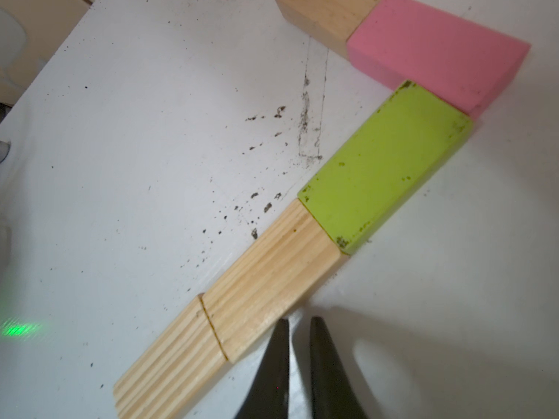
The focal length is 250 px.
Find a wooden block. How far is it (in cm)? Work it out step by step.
Location: (412, 42)
Opposite edges: (423, 86), (450, 13)
Apparent size = √((450 - 423)² + (86 - 13)²) = 78 px
Physical size ≈ 3.1 cm
Depth = focal length × physical size / apparent size = 250 × 3.1 / 78 = 9.9 cm
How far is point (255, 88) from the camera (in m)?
0.14
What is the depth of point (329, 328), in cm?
9.7
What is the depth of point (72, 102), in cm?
23.2
